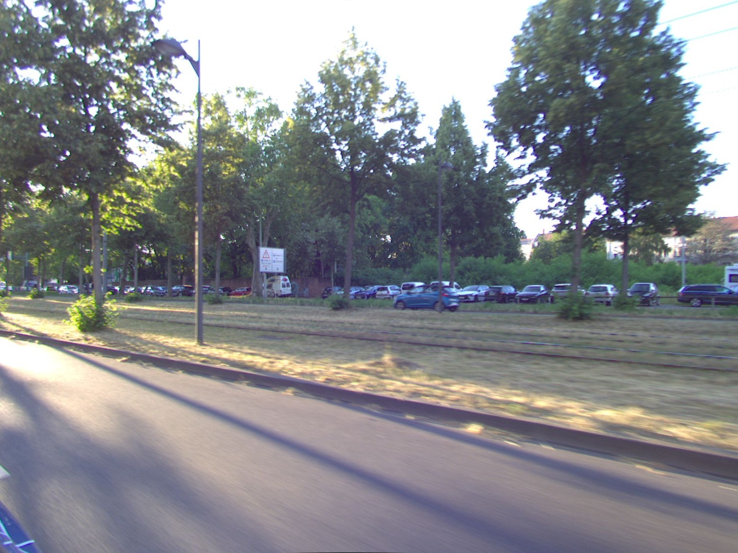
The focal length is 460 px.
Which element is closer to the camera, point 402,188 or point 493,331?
point 493,331

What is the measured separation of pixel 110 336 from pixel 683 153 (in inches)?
646

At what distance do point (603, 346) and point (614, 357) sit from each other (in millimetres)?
1430

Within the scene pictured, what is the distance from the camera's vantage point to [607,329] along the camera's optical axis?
13.4 m

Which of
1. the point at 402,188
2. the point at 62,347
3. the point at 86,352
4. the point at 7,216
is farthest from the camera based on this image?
the point at 402,188

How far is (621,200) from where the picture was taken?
25351 mm

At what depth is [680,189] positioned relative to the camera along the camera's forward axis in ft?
44.6

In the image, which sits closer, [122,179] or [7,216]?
[122,179]

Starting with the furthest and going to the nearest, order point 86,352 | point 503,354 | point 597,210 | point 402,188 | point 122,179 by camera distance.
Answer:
point 597,210 > point 402,188 > point 122,179 > point 86,352 > point 503,354

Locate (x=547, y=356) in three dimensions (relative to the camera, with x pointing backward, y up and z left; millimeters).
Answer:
(-8460, -1411, -3233)

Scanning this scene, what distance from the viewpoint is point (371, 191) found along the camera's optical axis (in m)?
21.6

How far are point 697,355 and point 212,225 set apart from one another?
922 inches

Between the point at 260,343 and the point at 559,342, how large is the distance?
6.65 m

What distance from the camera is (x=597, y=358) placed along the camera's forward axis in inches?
319

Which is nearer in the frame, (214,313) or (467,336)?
(467,336)

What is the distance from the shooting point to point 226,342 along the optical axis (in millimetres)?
10724

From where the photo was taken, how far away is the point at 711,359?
26.4ft

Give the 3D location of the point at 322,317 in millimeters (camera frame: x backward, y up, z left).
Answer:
(-19046, -1652, 1949)

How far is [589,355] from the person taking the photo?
8641 millimetres

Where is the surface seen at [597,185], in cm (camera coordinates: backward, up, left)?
(-1481, 279, -721)

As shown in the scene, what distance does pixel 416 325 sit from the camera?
14.8 m

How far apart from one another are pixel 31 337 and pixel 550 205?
25.1 metres

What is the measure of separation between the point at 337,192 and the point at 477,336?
1254 cm
